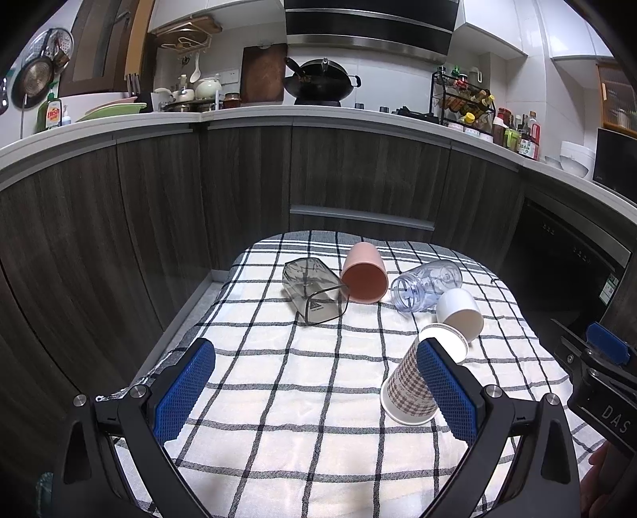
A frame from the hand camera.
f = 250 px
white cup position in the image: (460, 313)
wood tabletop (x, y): Can't see any wood tabletop.
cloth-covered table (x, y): (278, 398)
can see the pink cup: YES.
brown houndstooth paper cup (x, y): (412, 388)
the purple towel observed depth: No purple towel visible.
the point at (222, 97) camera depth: 1054 millimeters.
